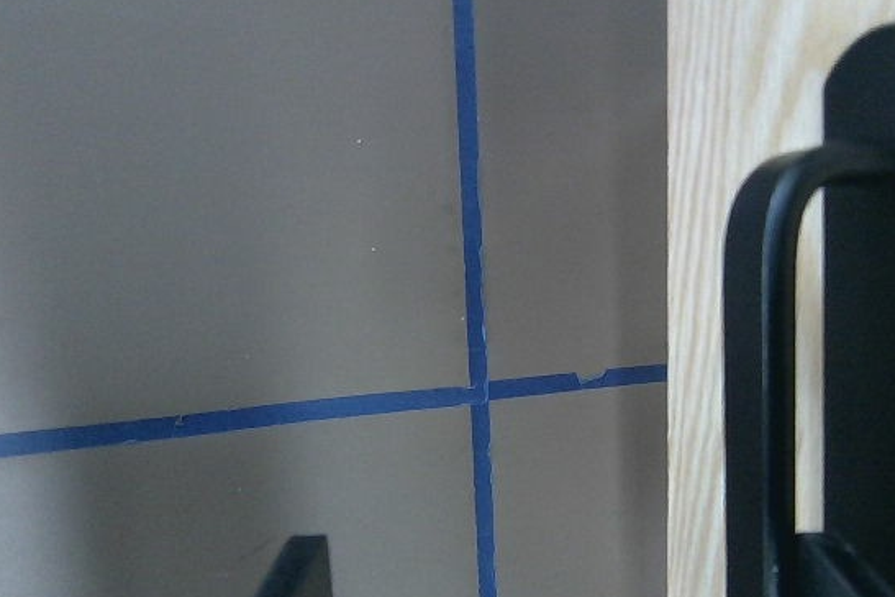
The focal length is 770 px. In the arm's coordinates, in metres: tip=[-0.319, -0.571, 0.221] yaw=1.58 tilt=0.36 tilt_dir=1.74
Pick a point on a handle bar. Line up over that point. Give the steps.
Handle bar: at (759, 471)
Where the gripper would land: (377, 388)
Offset right in the picture ≈ 0.026 m
Offset up in the picture ≈ 0.023 m (as if seen from straight overhead; perspective puts the point's pixel below the landing spot)
Picture right, in the arm's axes = (cos(yaw), sin(yaw)) = (cos(1.58), sin(1.58)) = (-0.009, 1.000)
Picture up, in the arm's axes = (-sin(yaw), cos(yaw)) = (-1.000, -0.009)
Move = offset right × picture right + offset up × picture up = 0.026 × (-0.009, 1.000) + 0.023 × (-1.000, -0.009) = (-0.023, 0.026) m
Target = tip + move = (-0.319, -0.571) + (-0.023, 0.026) = (-0.342, -0.545) m
Distance to move = √((-0.023)² + 0.026²) = 0.035 m
Lined up already (within 0.02 m)? 0.035 ≥ 0.02, so no
